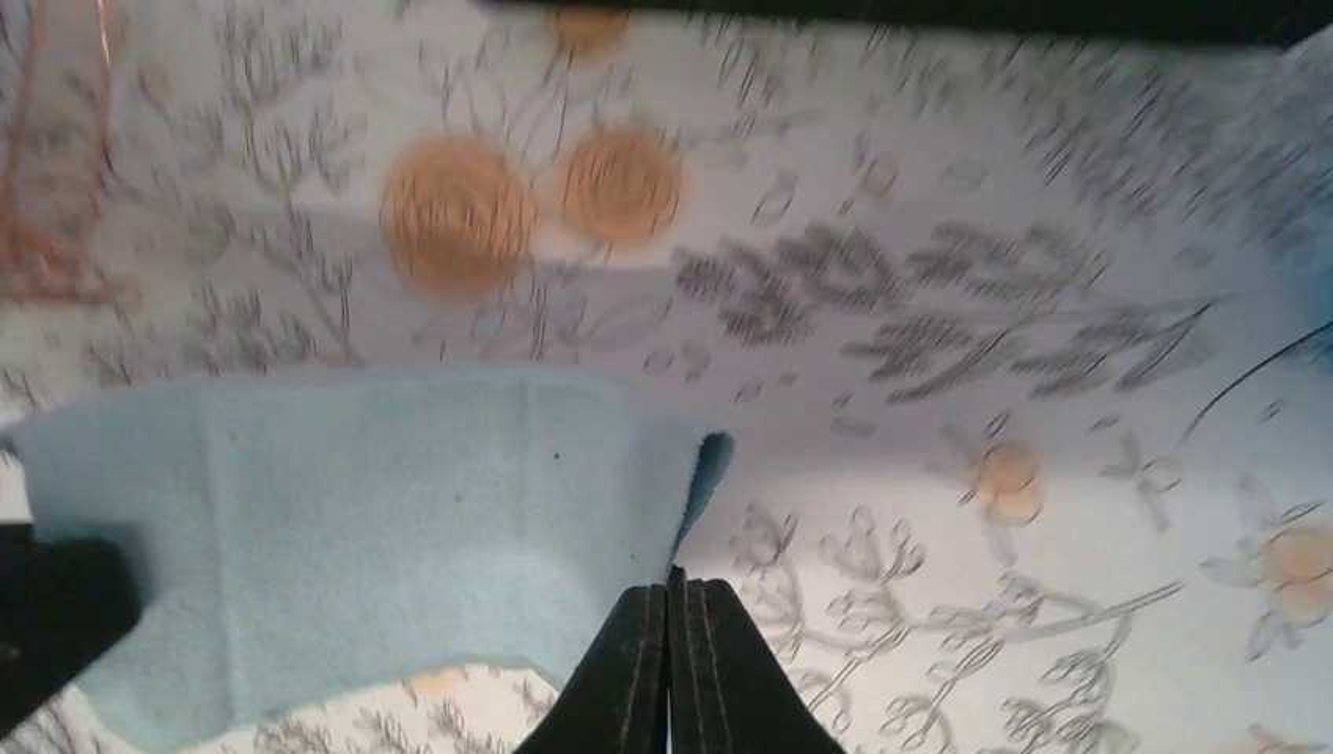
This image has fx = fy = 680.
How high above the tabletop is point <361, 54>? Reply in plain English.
Measured up from the tabletop, point <361, 54> is at 0.0cm.

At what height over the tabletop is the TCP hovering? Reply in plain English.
To bring its tips level with the tabletop, the hand must descend 5.9cm.

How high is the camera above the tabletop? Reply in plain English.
The lens's height over the tabletop is 15.0cm.

